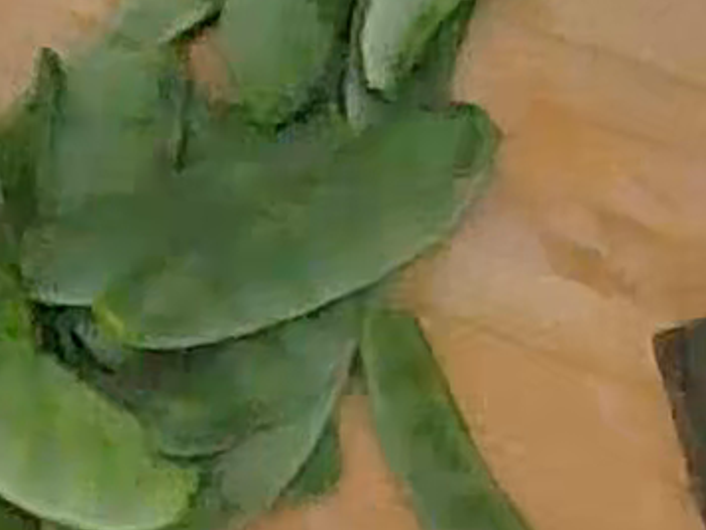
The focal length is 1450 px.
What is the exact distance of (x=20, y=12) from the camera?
0.42 m

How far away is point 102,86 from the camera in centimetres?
40.6

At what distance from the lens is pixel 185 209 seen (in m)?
0.40

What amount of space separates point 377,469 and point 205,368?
0.183 feet

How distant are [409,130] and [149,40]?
0.258 ft

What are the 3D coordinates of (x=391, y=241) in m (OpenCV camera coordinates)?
(0.011, -0.006, 0.402)

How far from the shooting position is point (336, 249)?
39.9 centimetres

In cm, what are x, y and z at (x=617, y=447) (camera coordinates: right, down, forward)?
(7.3, 5.0, 40.4)

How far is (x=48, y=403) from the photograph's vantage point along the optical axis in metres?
0.38

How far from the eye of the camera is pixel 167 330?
389mm

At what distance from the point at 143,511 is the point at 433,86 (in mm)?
142

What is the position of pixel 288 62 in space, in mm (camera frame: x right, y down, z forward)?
(-18, -55, 401)

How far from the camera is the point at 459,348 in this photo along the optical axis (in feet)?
1.33

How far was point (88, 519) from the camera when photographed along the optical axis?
38.3 cm

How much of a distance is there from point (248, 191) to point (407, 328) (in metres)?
0.06

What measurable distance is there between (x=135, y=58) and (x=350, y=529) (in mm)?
145

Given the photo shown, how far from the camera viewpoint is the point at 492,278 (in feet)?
1.33

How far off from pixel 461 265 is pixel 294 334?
50 millimetres
